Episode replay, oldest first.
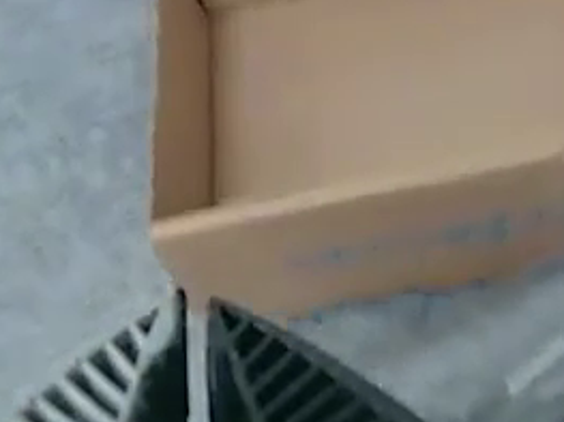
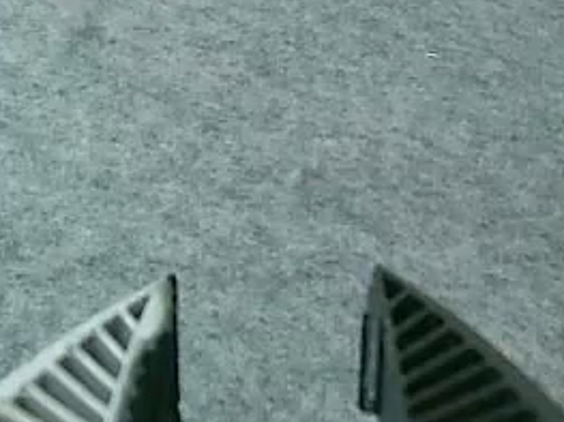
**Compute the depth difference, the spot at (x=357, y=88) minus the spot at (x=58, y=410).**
0.299 m.

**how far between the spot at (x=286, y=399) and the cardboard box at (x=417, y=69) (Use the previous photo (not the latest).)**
0.293 m.

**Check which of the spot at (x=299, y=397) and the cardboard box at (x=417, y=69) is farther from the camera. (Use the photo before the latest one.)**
The cardboard box at (x=417, y=69).

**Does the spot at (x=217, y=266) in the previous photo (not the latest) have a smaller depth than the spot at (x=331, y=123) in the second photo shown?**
Yes.

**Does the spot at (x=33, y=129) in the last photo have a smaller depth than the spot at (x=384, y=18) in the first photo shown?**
Yes.

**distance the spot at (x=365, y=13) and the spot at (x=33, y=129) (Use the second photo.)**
0.163 m.

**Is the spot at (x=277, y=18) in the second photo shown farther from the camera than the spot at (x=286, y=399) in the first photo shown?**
Yes.

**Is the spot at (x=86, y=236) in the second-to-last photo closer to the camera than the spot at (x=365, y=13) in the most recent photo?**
Yes.

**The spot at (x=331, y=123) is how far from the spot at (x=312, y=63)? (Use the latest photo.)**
0.034 m.

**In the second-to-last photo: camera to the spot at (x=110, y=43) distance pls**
0.430 m.

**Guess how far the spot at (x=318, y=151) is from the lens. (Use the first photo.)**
0.374 m.

